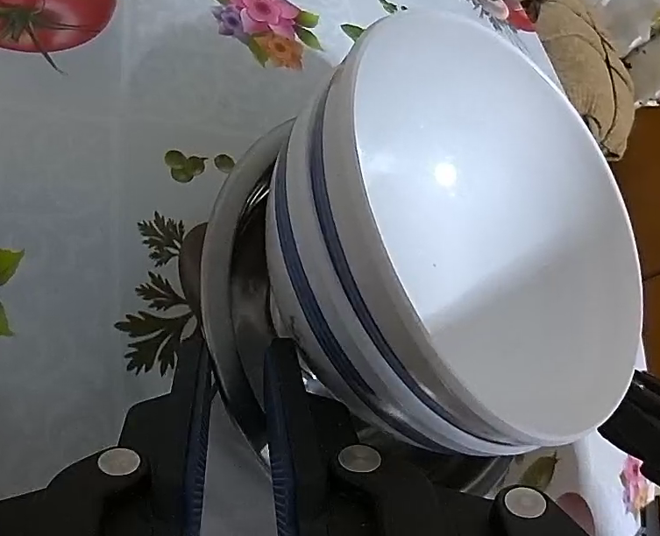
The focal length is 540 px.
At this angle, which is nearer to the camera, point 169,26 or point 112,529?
point 112,529

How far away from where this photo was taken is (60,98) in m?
0.151

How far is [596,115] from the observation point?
1.976 feet

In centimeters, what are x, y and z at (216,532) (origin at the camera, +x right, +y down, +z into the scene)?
(-3.0, 7.8, 14.1)

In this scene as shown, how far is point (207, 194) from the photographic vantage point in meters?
0.173

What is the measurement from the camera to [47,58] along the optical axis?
0.499 feet

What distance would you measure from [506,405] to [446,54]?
9.5 centimetres

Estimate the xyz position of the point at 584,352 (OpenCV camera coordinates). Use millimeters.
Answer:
(71, 24, 137)

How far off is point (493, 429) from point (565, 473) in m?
0.183

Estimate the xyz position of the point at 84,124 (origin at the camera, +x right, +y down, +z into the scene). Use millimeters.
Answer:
(-77, -45, 154)

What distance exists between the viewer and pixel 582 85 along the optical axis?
0.585m

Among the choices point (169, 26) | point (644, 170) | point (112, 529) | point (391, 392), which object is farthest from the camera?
point (644, 170)

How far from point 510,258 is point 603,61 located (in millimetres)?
621

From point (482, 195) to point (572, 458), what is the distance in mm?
174

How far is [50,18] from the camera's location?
156mm

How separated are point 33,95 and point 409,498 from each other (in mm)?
155

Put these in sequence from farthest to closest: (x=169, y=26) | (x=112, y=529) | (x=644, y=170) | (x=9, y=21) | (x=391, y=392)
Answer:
(x=644, y=170)
(x=169, y=26)
(x=9, y=21)
(x=391, y=392)
(x=112, y=529)

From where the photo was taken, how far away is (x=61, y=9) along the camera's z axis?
161mm

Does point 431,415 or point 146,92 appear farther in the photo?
point 146,92

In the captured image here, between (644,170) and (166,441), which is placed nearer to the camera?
(166,441)

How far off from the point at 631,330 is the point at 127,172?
0.161 metres

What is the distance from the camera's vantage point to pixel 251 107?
0.197 metres

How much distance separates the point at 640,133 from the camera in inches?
35.86
